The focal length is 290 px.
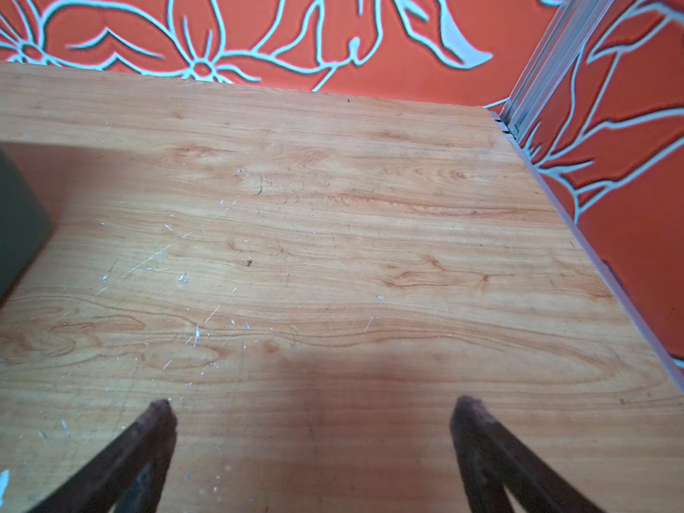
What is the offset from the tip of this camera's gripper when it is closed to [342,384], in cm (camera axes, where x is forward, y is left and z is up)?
(7.6, -1.0, -2.3)

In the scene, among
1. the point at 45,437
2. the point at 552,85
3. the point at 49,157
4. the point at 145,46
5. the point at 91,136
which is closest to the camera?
the point at 45,437

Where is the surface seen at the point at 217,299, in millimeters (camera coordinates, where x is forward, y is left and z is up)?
(189, 86, -27)

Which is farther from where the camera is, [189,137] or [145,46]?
[145,46]

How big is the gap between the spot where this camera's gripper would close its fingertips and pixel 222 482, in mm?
82

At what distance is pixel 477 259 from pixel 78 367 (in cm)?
28.4

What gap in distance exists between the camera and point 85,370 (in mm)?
151

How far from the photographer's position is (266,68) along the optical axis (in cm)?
39.0

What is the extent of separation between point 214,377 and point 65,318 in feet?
0.340

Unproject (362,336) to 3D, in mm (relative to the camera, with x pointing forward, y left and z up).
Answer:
(191, -12, -49)

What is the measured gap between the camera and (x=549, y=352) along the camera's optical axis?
20.8 centimetres

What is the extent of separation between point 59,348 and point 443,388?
0.752 ft

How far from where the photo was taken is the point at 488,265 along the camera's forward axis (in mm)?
246

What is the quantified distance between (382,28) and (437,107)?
0.119 meters

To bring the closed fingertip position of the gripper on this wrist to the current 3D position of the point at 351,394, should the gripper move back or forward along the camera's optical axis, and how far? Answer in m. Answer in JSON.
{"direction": "forward", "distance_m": 0.074}

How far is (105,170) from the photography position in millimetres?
242

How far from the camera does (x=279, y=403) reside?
0.524 feet

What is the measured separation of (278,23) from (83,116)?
25.4 centimetres

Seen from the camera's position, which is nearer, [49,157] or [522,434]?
[522,434]

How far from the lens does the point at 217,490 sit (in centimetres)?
13.3

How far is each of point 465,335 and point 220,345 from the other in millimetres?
161

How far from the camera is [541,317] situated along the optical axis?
0.224 metres

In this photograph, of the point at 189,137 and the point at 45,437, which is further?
the point at 189,137

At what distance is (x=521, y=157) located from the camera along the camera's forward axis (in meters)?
0.351

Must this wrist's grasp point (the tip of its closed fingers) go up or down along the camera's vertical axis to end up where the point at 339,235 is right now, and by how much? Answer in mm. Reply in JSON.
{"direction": "up", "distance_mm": 64}

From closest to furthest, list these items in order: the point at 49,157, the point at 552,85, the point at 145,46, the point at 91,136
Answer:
the point at 49,157, the point at 91,136, the point at 145,46, the point at 552,85

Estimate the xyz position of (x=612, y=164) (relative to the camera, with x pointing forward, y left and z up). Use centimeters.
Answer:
(33.8, -29.0, 9.4)
